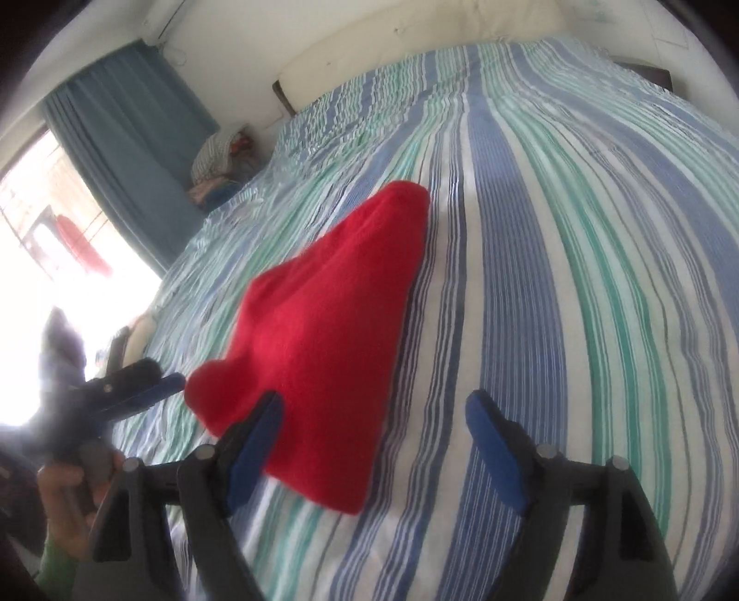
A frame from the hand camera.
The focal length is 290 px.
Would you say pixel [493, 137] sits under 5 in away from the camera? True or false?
False
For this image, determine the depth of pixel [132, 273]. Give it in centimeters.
153.2 cm
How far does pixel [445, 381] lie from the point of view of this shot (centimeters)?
15.4 cm
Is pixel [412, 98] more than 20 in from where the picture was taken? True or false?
True
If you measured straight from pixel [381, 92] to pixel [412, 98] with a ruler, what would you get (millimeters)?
249 mm
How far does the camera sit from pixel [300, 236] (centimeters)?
39.5 cm
